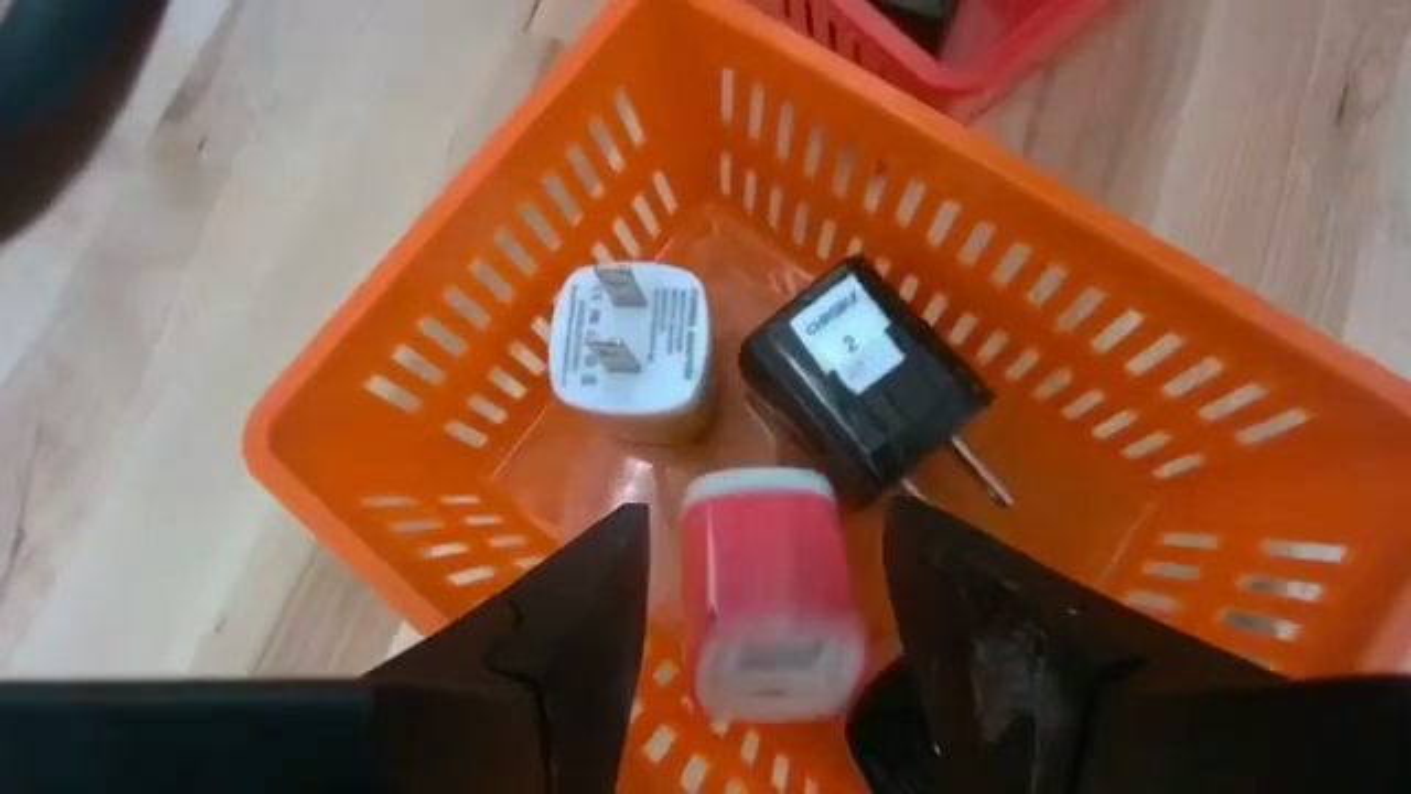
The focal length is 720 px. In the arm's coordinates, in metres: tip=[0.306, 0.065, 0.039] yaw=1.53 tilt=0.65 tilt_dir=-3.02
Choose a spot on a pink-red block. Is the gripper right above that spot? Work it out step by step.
Pink-red block: at (761, 585)
Spot straight below the gripper: (778, 534)
Error right in the image ≈ -0.003 m
Error up in the image ≈ -0.008 m
Image right, in the arm's axes = (cos(yaw), sin(yaw)) = (cos(1.53), sin(1.53)) = (0.041, 0.999)
Image up, in the arm's axes = (-sin(yaw), cos(yaw)) = (-0.999, 0.041)
Move = error right × image right + error up × image up = -0.003 × (0.041, 0.999) + (-0.008) × (-0.999, 0.041) = (0.008, -0.003) m
Goal = tip + move = (0.306, 0.065) + (0.008, -0.003) = (0.314, 0.062) m
Distance to move = √(0.008² + (-0.003)²) = 0.009 m
Lined up (within 0.02 m)? 0.009 < 0.02, so yes
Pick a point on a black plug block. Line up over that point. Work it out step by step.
Black plug block: at (860, 387)
Spot straight below the gripper: (778, 534)
Error right in the image ≈ 0.016 m
Error up in the image ≈ 0.029 m
Image right, in the arm's axes = (cos(yaw), sin(yaw)) = (cos(1.53), sin(1.53)) = (0.041, 0.999)
Image up, in the arm's axes = (-sin(yaw), cos(yaw)) = (-0.999, 0.041)
Move = error right × image right + error up × image up = 0.016 × (0.041, 0.999) + 0.029 × (-0.999, 0.041) = (-0.028, 0.017) m
Goal = tip + move = (0.306, 0.065) + (-0.028, 0.017) = (0.278, 0.082) m
Distance to move = √((-0.028)² + 0.017²) = 0.033 m
Lined up before the move (within 0.02 m)? 0.033 ≥ 0.02, so no
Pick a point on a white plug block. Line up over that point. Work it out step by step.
White plug block: at (629, 342)
Spot straight below the gripper: (778, 534)
Error right in the image ≈ -0.028 m
Error up in the image ≈ 0.038 m
Image right, in the arm's axes = (cos(yaw), sin(yaw)) = (cos(1.53), sin(1.53)) = (0.041, 0.999)
Image up, in the arm's axes = (-sin(yaw), cos(yaw)) = (-0.999, 0.041)
Move = error right × image right + error up × image up = -0.028 × (0.041, 0.999) + 0.038 × (-0.999, 0.041) = (-0.039, -0.026) m
Goal = tip + move = (0.306, 0.065) + (-0.039, -0.026) = (0.267, 0.039) m
Distance to move = √((-0.039)² + (-0.026)²) = 0.047 m
Lined up before the move (within 0.02 m)? 0.047 ≥ 0.02, so no
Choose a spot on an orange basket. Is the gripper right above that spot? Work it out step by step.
Orange basket: at (442, 331)
Spot straight below the gripper: (778, 534)
Error right in the image ≈ -0.063 m
Error up in the image ≈ 0.039 m
Image right, in the arm's axes = (cos(yaw), sin(yaw)) = (cos(1.53), sin(1.53)) = (0.041, 0.999)
Image up, in the arm's axes = (-sin(yaw), cos(yaw)) = (-0.999, 0.041)
Move = error right × image right + error up × image up = -0.063 × (0.041, 0.999) + 0.039 × (-0.999, 0.041) = (-0.042, -0.061) m
Goal = tip + move = (0.306, 0.065) + (-0.042, -0.061) = (0.264, 0.004) m
Distance to move = √((-0.042)² + (-0.061)²) = 0.074 m
Lined up (within 0.02 m)? 0.074 ≥ 0.02, so no
